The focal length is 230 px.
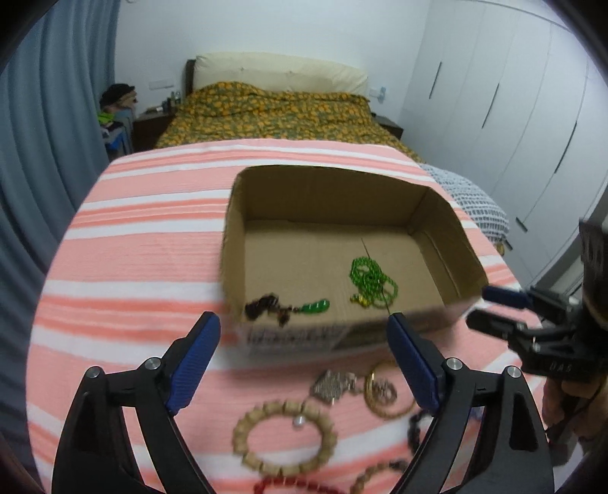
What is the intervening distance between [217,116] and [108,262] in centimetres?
152.5

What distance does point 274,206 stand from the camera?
289 mm

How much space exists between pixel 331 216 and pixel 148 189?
308 mm

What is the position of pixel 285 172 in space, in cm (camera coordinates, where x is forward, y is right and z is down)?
(25.6, -1.9, -8.9)

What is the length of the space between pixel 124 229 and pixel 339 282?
0.299m

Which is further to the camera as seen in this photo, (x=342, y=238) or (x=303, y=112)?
(x=303, y=112)

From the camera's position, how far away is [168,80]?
4.313 feet

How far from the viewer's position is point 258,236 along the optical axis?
0.940 ft

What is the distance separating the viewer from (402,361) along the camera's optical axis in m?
0.085

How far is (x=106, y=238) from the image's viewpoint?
24.3 centimetres

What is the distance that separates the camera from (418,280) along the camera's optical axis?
11.15 inches

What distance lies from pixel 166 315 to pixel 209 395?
3.59 inches

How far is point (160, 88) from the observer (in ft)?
4.383

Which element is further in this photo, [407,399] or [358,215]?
[358,215]

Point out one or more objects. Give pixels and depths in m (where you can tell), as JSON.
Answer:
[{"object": "green bead necklace", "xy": [371, 279]}, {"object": "wooden bead bracelet", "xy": [282, 436]}, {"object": "open cardboard box", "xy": [461, 243], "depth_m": 0.250}, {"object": "yellow floral cover", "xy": [273, 114], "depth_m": 1.479}, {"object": "green pendant", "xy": [316, 307], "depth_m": 0.234}, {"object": "gold bangle", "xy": [387, 390]}]

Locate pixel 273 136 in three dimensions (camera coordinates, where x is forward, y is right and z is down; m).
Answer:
(1.244, -0.171, -0.665)

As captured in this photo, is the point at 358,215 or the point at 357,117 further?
the point at 357,117

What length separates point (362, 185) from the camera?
291mm
